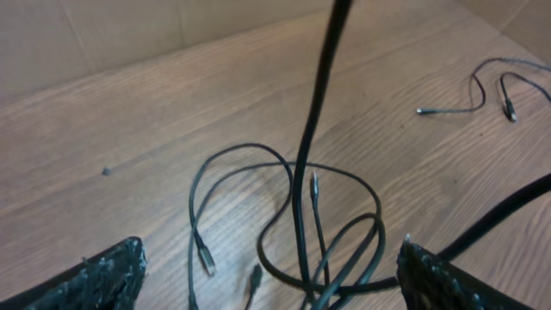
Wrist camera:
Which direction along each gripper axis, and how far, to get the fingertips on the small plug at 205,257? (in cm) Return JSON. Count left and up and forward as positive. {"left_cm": 7.8, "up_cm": -16.5, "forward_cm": 15.6}
